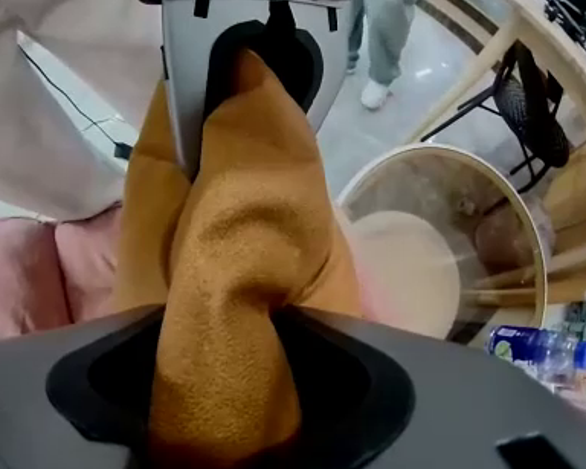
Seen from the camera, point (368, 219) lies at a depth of sixty-eight centimetres.
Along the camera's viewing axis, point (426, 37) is one hundred seventeen centimetres out.
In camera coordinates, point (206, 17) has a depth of six centimetres.
